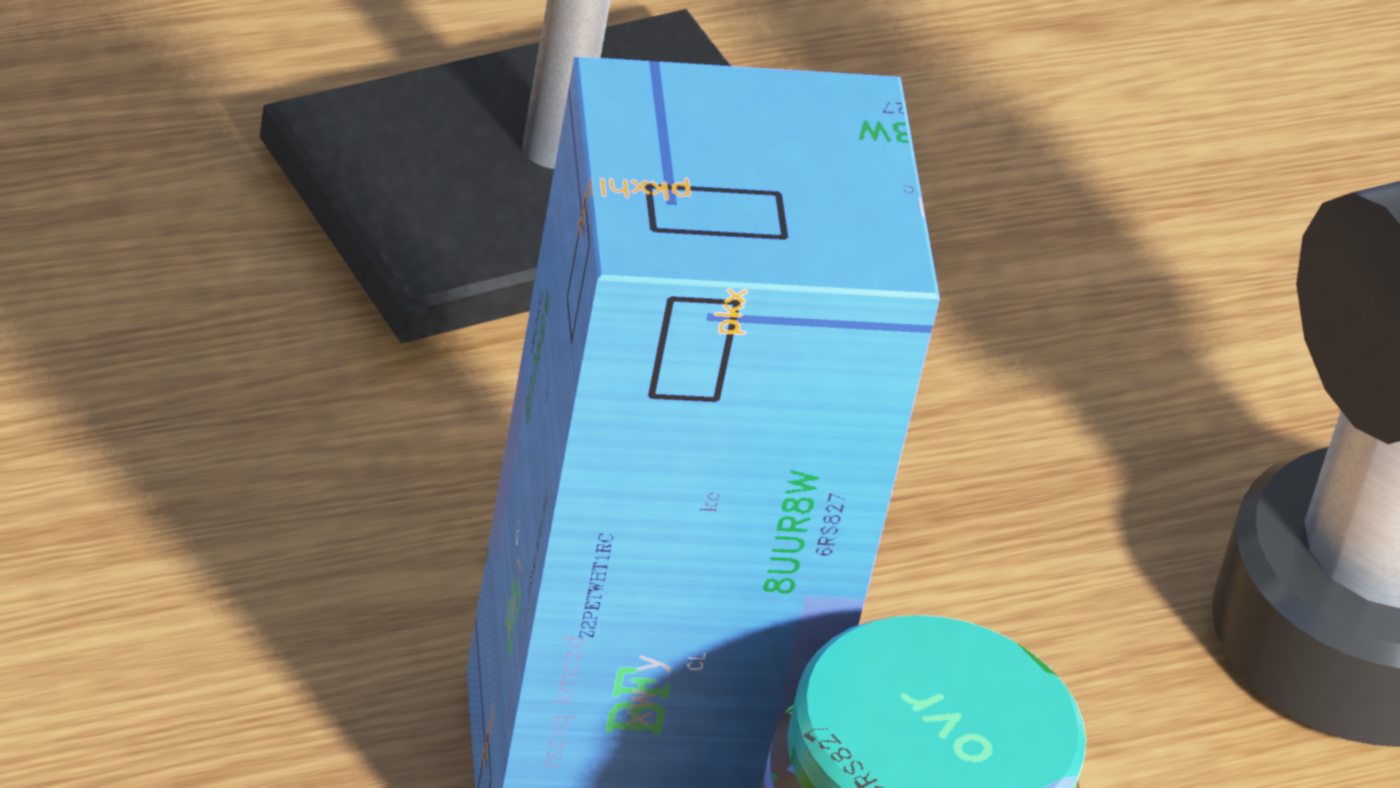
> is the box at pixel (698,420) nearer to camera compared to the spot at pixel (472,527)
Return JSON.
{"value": true}
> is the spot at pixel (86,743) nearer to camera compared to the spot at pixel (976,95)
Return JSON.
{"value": true}
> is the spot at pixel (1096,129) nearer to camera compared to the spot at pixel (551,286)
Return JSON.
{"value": false}
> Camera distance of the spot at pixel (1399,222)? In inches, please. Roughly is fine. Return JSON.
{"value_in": 46}
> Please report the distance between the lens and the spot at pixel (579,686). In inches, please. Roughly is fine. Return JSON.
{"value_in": 44}
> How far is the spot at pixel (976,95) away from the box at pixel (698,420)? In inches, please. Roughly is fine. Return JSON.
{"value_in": 14}
